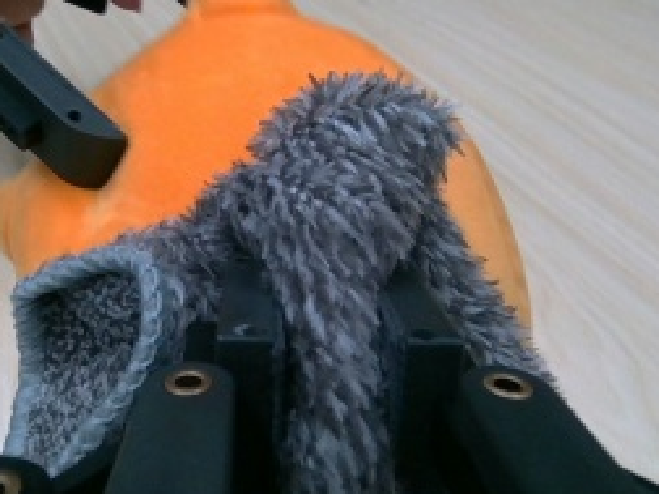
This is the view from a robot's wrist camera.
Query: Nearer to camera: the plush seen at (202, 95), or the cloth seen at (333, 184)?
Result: cloth
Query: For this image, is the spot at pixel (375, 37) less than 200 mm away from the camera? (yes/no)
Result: no
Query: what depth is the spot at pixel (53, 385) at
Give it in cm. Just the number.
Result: 9.6
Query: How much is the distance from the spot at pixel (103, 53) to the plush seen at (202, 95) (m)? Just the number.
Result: 0.247
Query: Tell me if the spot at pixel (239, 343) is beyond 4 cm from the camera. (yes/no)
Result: yes
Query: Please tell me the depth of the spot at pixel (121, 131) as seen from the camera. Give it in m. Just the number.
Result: 0.118
